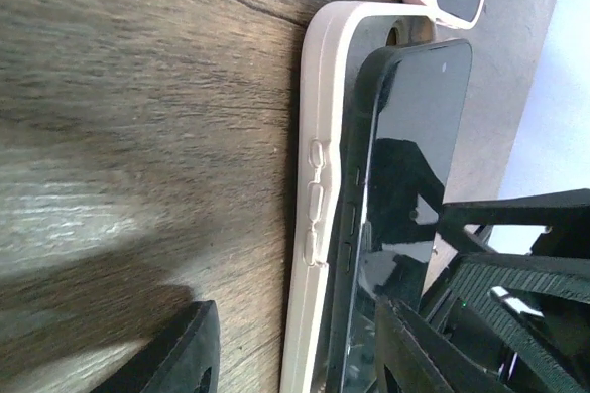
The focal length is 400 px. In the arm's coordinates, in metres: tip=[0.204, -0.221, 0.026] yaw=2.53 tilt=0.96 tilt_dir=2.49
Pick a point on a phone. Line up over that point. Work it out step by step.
Phone: at (406, 166)
Where the gripper would land: (234, 290)
Offset right in the picture: about 0.063 m
Offset up in the picture: about 0.018 m
Picture right, in the arm's axes = (cos(yaw), sin(yaw)) = (cos(2.53), sin(2.53)) = (-0.819, 0.574)
Picture up, in the arm's axes = (-sin(yaw), cos(yaw)) = (-0.574, -0.819)
Move = offset right * picture right + offset up * picture up = 0.063 * (-0.819, 0.574) + 0.018 * (-0.574, -0.819) = (-0.062, 0.021) m
Goal = tip + move = (0.204, -0.221) + (-0.062, 0.021) = (0.142, -0.200) m
Length of the move = sqrt((-0.062)^2 + 0.021^2) = 0.065 m
Lined up before the move (within 0.02 m)? 0.065 >= 0.02, so no
